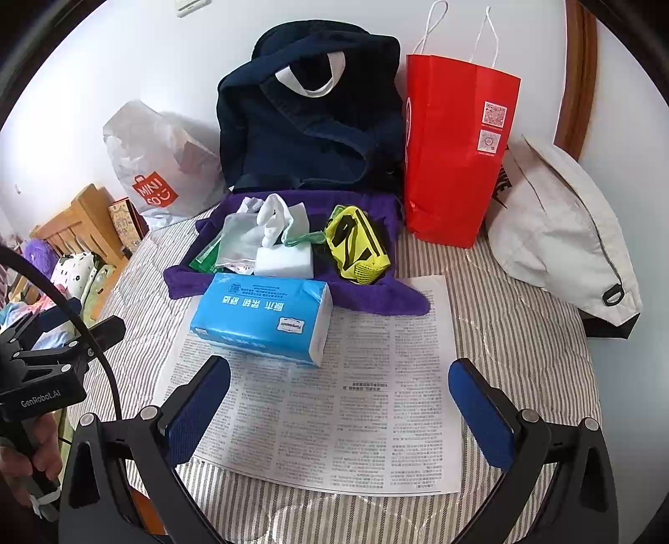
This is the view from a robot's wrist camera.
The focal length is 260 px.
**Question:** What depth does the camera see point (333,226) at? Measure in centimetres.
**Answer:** About 34.8 cm.

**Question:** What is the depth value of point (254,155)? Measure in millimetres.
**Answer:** About 477 mm.

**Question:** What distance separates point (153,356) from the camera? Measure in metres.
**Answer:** About 0.307 m.

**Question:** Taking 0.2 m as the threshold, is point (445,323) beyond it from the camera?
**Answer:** Yep.

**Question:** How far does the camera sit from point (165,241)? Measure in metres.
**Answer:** About 0.478 m.

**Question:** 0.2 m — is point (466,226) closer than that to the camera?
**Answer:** Nope.

